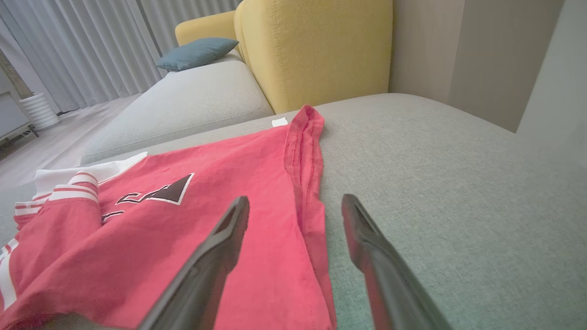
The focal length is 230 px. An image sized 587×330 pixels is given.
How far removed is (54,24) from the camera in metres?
2.807

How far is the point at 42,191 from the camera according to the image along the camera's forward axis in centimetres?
27.9

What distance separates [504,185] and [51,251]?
16.61 inches

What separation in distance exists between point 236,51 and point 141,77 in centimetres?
220.1

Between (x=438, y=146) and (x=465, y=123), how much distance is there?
8.7 cm

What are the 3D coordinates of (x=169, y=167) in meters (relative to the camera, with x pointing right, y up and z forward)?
(-0.172, -0.003, 0.317)

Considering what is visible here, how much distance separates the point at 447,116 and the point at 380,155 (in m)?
0.162

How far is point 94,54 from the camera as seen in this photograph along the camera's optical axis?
305.3 centimetres

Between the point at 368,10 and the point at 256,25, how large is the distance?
0.992 feet

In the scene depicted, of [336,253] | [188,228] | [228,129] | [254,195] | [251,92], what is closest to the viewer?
[336,253]

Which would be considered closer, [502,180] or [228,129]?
[502,180]

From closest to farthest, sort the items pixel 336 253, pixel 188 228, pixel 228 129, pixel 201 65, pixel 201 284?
pixel 201 284 → pixel 336 253 → pixel 188 228 → pixel 228 129 → pixel 201 65

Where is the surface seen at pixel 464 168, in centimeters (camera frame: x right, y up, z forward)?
(17.9, -0.4, 23.9)

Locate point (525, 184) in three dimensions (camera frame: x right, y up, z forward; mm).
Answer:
(218, -18, 209)

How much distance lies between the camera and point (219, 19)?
2.502 metres

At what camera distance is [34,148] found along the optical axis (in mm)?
2010

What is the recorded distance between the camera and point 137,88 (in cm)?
333.9

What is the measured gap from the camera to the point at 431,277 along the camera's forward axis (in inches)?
6.11

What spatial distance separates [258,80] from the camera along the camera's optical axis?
960mm

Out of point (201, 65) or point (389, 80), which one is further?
point (201, 65)

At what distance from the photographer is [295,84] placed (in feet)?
1.907

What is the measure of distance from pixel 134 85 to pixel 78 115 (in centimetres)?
81.0
